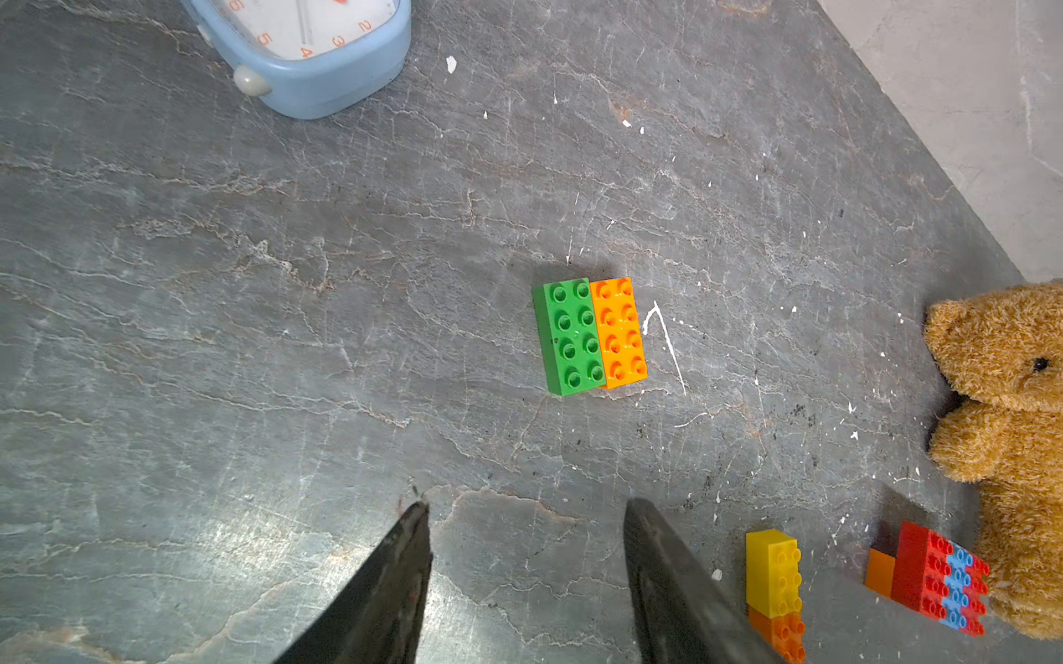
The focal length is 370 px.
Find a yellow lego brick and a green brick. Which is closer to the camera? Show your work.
Yellow lego brick: at (773, 554), depth ~ 27.2 cm
Green brick: at (562, 302), depth ~ 22.1 cm
Depths: 22.1 < 27.2
Closer to the camera: green brick
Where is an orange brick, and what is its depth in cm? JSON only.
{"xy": [780, 630], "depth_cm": 26.6}
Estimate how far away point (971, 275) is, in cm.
45.3
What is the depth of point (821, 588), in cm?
31.5
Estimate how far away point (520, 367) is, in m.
0.23
